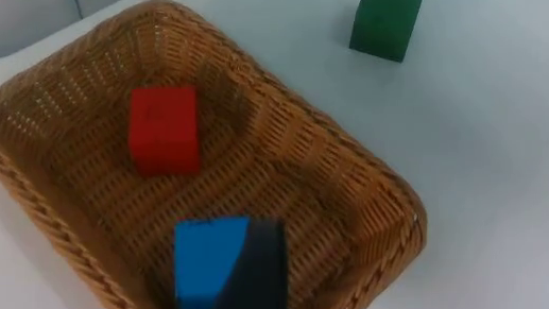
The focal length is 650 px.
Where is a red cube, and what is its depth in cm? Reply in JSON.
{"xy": [163, 127], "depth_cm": 46.6}
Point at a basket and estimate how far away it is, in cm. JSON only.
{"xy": [325, 119], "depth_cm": 46.8}
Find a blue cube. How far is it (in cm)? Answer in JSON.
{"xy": [202, 264], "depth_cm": 40.4}
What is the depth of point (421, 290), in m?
0.459
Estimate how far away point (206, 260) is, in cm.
40.6
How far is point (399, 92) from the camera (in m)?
0.561
